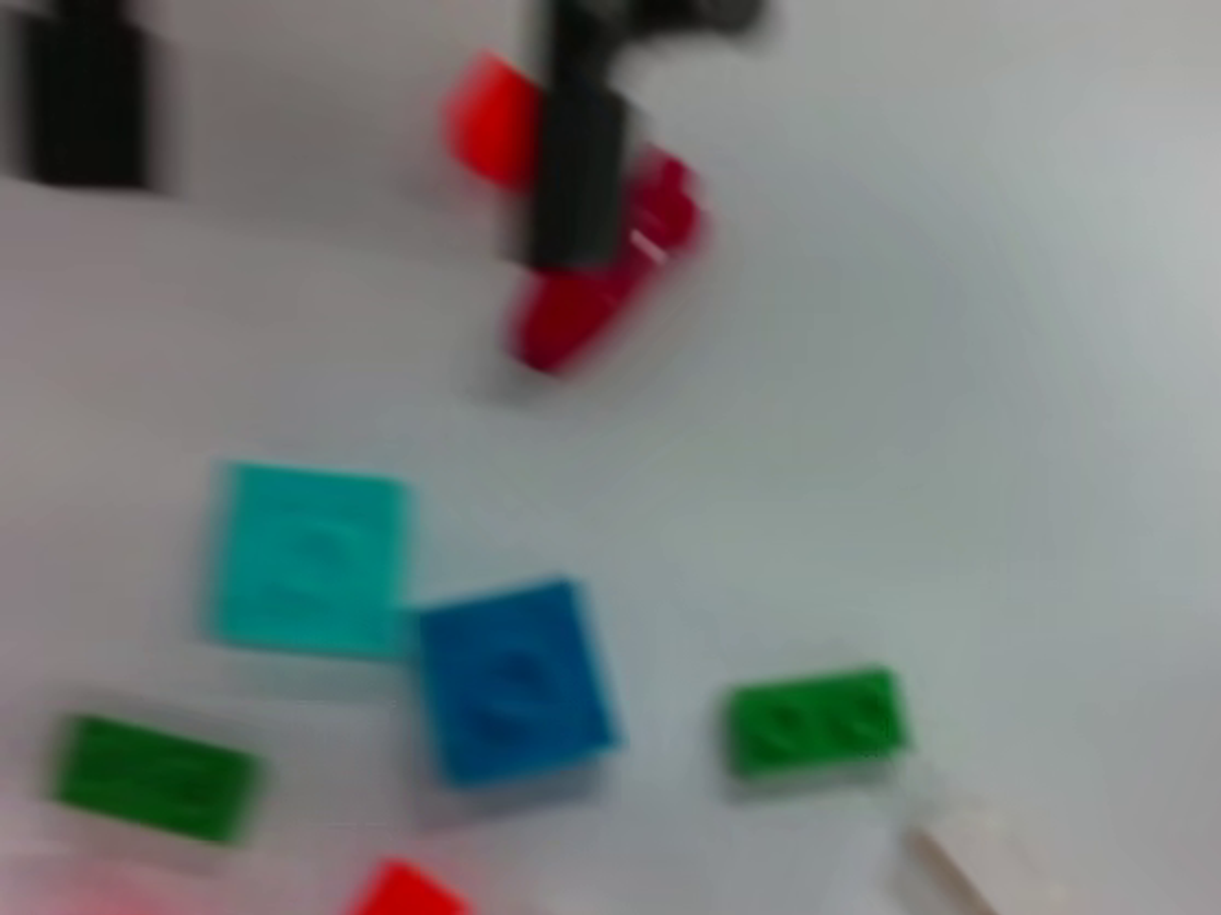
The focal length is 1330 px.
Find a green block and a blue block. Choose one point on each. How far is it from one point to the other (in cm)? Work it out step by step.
Green block: at (182, 786), depth ≈ 22.6 cm
Blue block: at (517, 710), depth ≈ 23.4 cm
Gap across the image ≈ 5.6 cm
Depth gap = 23.4 - 22.6 = 0.8 cm
Total distance = √(gap across the image² + depth gap²) = √(5.6² + 0.8²) = 5.7 cm
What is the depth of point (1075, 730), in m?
0.253
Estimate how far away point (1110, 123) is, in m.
0.290
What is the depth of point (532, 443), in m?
0.257
